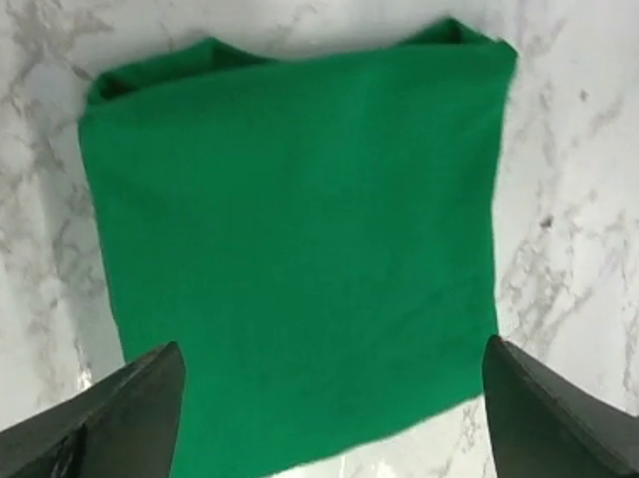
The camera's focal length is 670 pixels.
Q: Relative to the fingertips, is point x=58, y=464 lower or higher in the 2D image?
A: Lower
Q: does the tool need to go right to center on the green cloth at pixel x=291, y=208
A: No
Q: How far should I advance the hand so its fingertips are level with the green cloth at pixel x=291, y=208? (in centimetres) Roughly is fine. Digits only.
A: 12
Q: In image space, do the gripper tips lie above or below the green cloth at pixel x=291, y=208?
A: Below
